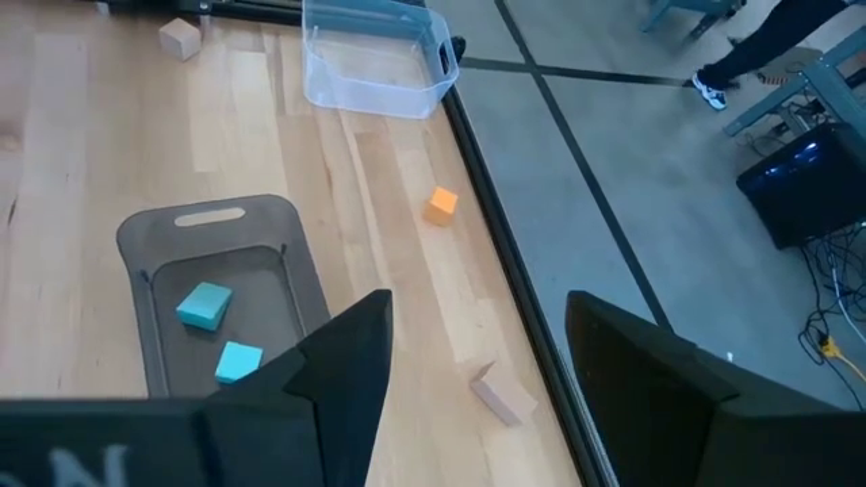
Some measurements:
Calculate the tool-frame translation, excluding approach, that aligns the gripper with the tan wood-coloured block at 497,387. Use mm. The sideways and vertical offset from the gripper's axis to the tan wood-coloured block at 497,387 is 55 mm to the right and 244 mm down.
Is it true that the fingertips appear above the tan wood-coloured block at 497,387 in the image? Yes.
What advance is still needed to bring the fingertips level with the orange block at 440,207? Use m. Approximately 0.416 m.
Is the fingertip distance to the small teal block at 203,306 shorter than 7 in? no
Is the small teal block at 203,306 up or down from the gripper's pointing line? In the gripper's own frame, the vertical direction toward the small teal block at 203,306 is down.
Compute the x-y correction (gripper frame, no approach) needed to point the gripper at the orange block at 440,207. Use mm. The sideways and vertical offset from the gripper's axis to the orange block at 440,207 is 2 mm to the left and 93 mm down.
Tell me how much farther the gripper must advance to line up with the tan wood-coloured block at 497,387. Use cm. 27.3 cm forward.
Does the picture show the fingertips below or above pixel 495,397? The fingertips appear above pixel 495,397 in the picture.
